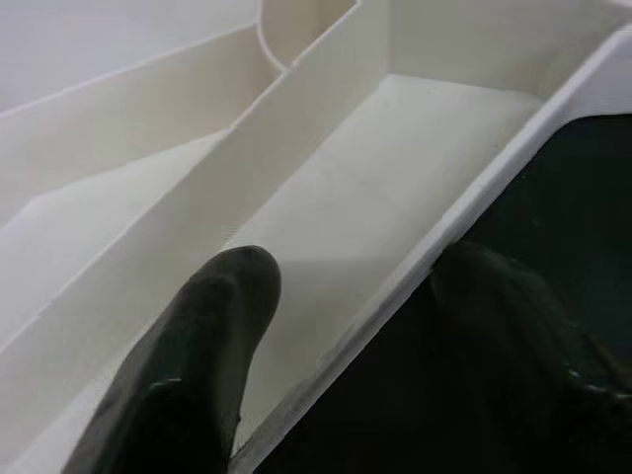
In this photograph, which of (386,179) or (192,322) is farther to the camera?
(386,179)

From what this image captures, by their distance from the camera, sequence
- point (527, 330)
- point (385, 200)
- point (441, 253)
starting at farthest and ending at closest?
point (385, 200) > point (441, 253) > point (527, 330)

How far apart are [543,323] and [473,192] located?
0.036 m

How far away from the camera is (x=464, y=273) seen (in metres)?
0.080

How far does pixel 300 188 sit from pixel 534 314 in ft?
0.315

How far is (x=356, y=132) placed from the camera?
147 mm

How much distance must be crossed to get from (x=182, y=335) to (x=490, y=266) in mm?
56

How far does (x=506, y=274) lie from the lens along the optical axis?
73 millimetres

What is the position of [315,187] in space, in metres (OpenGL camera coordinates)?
(-0.001, 0.017, -0.144)

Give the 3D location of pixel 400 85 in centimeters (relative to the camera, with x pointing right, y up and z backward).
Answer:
(3.1, 5.6, -15.4)

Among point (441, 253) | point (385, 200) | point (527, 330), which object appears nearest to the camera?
point (527, 330)

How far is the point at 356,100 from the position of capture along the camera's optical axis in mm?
151

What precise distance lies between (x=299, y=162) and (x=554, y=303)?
0.101 m

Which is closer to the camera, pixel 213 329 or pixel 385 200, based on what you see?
pixel 213 329

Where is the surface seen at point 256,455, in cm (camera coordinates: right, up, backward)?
(-1.2, -4.2, -7.5)

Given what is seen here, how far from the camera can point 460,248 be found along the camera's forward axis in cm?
8.5

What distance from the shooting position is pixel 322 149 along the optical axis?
15.0cm

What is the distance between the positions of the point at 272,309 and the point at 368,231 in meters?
0.055

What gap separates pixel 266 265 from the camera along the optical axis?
0.087m

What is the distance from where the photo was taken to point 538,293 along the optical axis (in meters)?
0.069

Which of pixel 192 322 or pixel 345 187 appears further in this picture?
pixel 345 187

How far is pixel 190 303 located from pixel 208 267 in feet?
0.049

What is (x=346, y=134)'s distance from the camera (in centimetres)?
14.9
